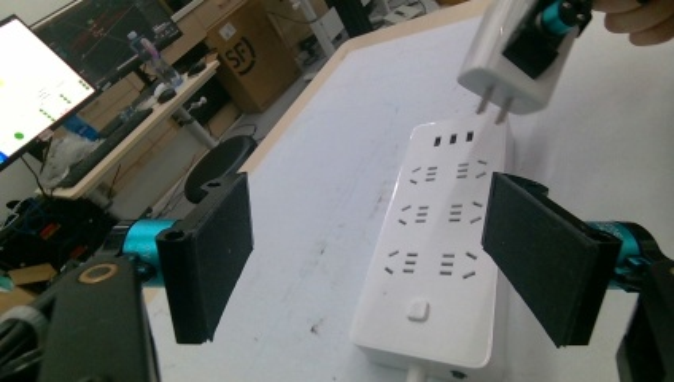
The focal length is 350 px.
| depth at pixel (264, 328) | 29.9 centimetres |
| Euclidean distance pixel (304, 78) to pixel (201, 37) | 77.8 centimetres |
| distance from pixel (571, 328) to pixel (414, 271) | 15.9 centimetres |
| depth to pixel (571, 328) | 7.3 centimetres |
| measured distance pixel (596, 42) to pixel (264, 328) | 42.1 centimetres |
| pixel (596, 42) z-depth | 34.1 centimetres |
